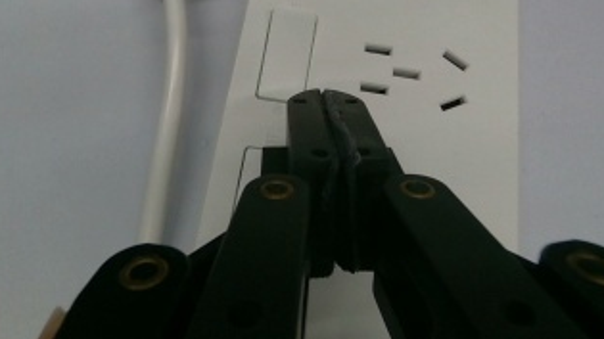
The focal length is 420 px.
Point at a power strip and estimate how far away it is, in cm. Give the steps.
Location: (424, 16)
Endpoints: (234, 70), (516, 70)
Span in the image = 516 - 234 = 282 px
Real span: about 8.6 cm
Depth = focal length * real span / span in the image = 420 * 8.6 / 282 = 12.8 cm
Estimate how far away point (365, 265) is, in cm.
8.0
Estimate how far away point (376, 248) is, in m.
0.079
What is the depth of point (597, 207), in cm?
13.8
